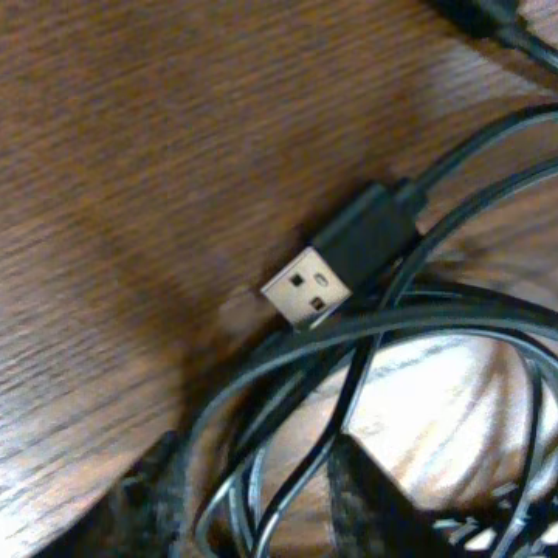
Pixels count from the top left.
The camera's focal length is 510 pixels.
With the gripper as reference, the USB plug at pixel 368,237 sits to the right.
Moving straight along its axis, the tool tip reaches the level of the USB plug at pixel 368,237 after 0.8 inches.
